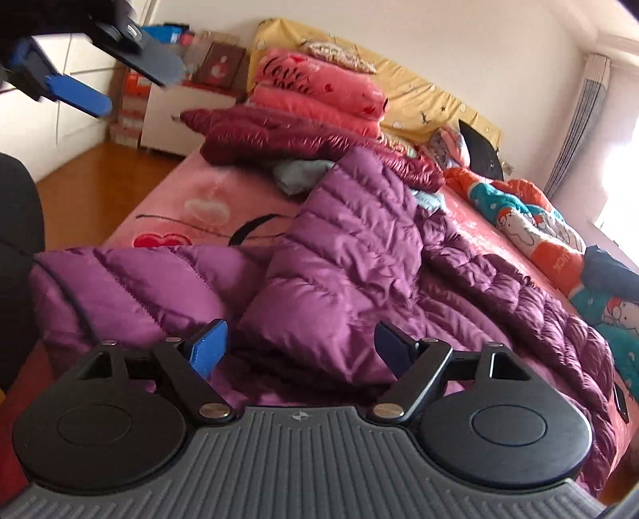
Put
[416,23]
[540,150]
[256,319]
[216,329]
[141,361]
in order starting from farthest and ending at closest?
[540,150], [416,23], [256,319], [216,329], [141,361]

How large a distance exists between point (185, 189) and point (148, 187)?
1.07 metres

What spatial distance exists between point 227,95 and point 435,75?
1329 mm

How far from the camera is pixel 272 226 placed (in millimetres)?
349

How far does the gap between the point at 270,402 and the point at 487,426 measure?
0.12 metres

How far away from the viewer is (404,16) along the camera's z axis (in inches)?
52.09

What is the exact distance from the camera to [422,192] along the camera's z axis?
51.0 cm

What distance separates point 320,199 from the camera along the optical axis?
0.846 ft

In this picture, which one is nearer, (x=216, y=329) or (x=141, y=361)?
(x=141, y=361)

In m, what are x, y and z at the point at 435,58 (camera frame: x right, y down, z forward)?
(0.795, -1.333, 1.482)

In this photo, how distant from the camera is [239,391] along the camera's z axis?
0.14 m

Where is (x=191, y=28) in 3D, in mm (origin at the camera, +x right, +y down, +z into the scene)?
(-767, -1457, 1296)

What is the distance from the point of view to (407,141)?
1616 millimetres

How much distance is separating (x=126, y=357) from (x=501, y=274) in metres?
0.43

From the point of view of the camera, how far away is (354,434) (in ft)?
0.17

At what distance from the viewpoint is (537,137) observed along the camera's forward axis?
5.827ft

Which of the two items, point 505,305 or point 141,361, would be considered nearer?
point 141,361

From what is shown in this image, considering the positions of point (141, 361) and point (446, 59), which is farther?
point (446, 59)

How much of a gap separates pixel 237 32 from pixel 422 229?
1.77m

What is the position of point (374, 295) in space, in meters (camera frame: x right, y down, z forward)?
(0.044, 0.024, 0.211)

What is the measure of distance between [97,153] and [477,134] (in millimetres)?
2310

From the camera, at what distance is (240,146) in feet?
1.29

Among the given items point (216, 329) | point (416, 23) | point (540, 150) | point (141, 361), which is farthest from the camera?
point (540, 150)
